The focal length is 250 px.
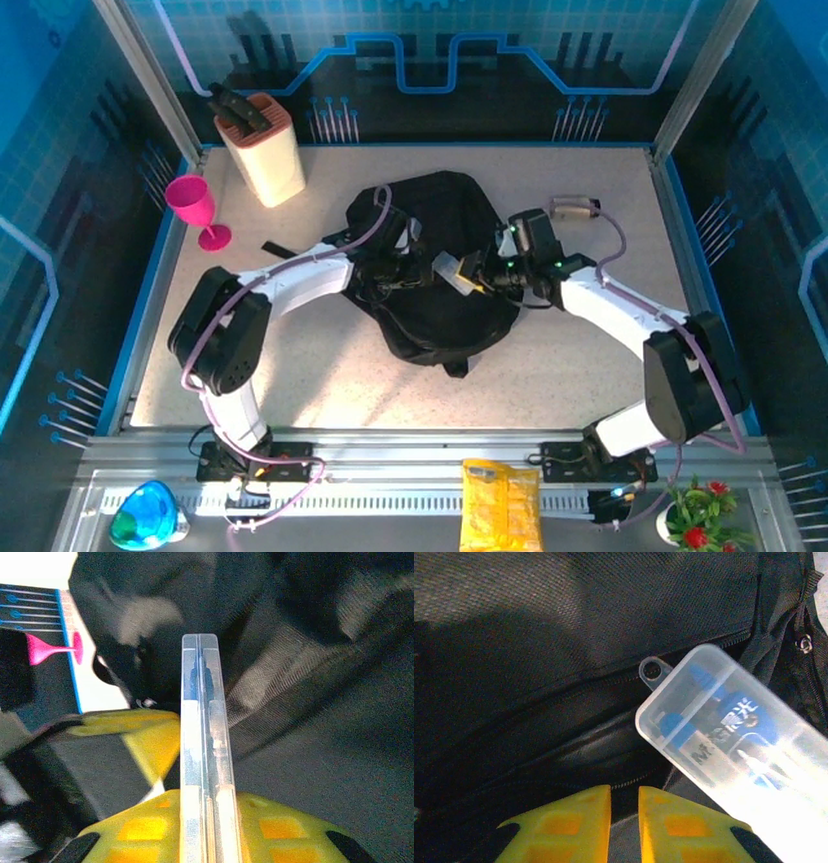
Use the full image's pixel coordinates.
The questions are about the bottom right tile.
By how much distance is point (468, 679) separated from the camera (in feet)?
0.247

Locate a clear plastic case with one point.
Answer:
(737, 740)

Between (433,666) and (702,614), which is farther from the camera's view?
(702,614)

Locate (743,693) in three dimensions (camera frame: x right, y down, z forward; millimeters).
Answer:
(44, -5, 90)

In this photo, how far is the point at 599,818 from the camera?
0.222ft

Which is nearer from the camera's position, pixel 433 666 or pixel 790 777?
pixel 433 666

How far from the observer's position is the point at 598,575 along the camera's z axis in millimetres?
85

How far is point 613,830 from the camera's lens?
0.114m

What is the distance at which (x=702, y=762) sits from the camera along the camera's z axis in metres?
0.093

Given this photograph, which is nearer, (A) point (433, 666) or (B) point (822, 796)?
(A) point (433, 666)

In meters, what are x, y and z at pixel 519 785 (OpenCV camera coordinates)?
(-0.036, 0.028, 0.089)

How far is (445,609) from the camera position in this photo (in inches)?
2.56

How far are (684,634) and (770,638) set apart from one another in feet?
0.224

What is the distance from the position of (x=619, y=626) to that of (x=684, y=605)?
1.20 inches

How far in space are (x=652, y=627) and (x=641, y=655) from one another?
12 millimetres

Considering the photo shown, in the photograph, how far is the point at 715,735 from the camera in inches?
3.62

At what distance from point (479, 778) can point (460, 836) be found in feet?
0.067

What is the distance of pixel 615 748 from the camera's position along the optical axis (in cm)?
10.0
